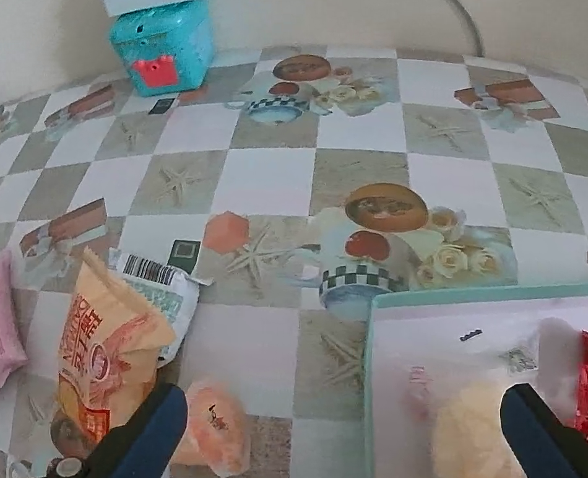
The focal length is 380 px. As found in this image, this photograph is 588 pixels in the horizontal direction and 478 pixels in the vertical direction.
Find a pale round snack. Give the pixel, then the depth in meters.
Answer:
(473, 440), 0.126 meters

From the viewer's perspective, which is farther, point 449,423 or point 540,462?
point 449,423

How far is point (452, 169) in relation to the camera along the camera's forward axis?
254 mm

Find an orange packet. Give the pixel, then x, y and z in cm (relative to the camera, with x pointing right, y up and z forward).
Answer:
(96, 354), at (-8.9, -4.8, 14.6)

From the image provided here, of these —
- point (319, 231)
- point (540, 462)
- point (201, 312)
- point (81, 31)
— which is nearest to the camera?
point (540, 462)

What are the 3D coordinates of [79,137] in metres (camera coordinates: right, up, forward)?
(-0.214, 0.105, 0.326)

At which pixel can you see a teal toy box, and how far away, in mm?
(163, 46), 283 mm

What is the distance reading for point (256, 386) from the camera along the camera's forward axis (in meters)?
0.191

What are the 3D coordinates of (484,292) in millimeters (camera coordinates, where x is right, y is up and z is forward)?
(97, -26, 176)

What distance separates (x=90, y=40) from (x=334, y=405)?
1.445 ft

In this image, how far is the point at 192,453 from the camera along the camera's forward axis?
143mm

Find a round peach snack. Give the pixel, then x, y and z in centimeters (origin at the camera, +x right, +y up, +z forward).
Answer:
(218, 429), at (-3.7, -8.6, 15.7)

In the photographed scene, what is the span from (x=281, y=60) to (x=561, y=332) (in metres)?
0.327

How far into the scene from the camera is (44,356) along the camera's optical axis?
0.212 m

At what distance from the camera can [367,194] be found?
0.248 meters

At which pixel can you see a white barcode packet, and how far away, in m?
[163, 287], 0.200 m

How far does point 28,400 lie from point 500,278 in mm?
322

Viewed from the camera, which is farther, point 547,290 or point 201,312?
point 201,312

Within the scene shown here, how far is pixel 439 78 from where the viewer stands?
0.308 metres

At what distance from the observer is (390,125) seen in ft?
0.928

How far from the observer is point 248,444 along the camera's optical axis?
0.563ft

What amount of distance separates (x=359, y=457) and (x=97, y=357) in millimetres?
134
